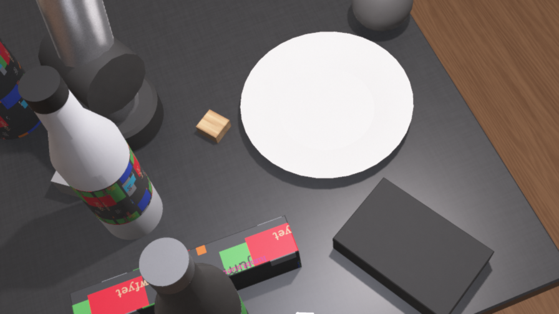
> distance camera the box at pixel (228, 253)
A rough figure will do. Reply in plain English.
The box at pixel (228, 253) sits about 59 centimetres away.
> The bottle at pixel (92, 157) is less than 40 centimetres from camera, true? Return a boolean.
false
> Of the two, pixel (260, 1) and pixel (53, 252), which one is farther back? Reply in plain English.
Pixel (260, 1) is farther.
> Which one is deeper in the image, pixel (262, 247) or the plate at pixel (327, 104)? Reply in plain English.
The plate at pixel (327, 104).
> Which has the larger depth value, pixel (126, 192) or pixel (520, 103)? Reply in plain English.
It would be pixel (520, 103).
